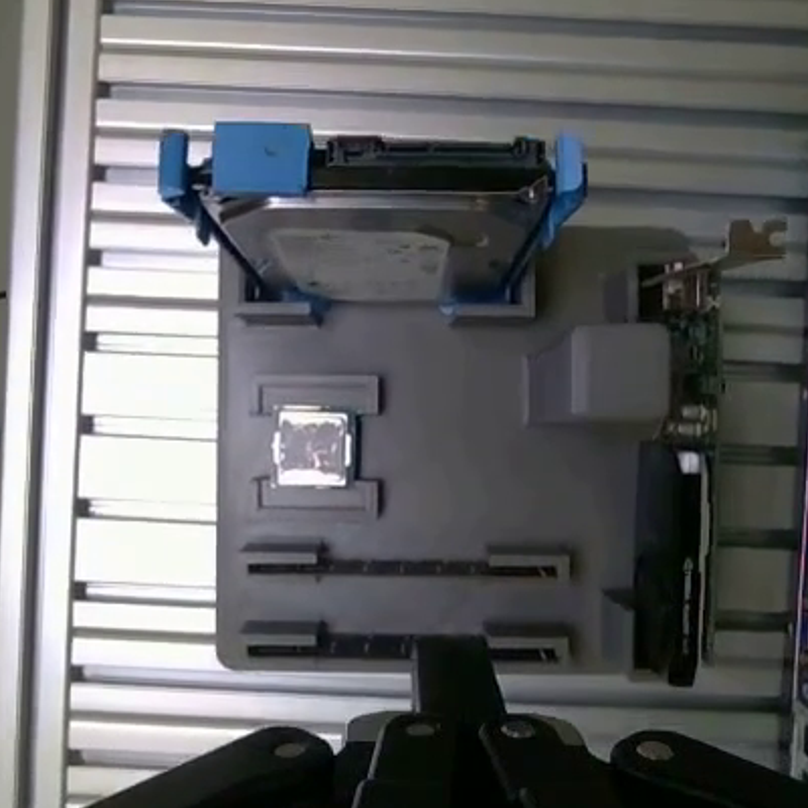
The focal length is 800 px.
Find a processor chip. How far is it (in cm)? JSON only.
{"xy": [316, 437], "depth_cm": 35.6}
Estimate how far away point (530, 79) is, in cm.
37.4
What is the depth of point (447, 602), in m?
0.366
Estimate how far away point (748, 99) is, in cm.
37.3
